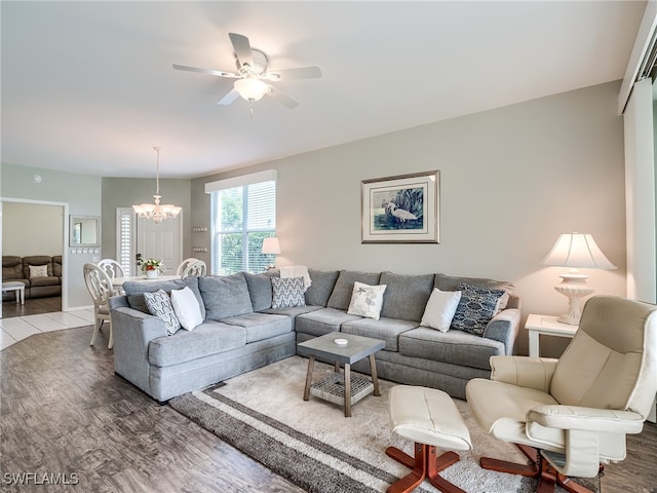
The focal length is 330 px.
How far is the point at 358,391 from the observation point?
2691 millimetres

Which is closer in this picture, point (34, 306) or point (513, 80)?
point (513, 80)

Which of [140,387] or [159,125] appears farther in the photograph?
[159,125]

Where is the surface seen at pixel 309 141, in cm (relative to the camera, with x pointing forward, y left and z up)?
(459, 26, 144)

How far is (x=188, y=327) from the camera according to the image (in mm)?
3072

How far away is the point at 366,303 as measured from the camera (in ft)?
12.3

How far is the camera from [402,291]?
147 inches

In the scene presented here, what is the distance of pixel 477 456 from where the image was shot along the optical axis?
79.2 inches

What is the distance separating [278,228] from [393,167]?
222 cm

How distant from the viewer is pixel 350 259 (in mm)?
4625

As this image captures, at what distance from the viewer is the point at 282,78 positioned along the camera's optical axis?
229 cm

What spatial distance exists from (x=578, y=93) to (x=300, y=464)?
374cm

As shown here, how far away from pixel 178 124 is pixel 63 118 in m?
1.18

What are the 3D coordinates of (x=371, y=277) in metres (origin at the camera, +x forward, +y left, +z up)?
(4.12, -0.52, -0.39)

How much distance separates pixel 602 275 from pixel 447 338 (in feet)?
4.91

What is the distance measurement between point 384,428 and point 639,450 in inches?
62.4

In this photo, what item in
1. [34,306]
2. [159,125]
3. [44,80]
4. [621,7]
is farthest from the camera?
[34,306]

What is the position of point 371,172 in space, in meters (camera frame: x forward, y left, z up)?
(4.41, -0.56, 0.98)

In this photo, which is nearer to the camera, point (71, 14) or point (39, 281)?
point (71, 14)

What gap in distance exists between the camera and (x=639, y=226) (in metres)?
2.41

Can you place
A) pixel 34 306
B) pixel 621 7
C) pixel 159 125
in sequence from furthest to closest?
pixel 34 306 > pixel 159 125 > pixel 621 7

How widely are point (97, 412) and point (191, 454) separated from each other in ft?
3.43

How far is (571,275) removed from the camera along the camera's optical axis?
2777 millimetres
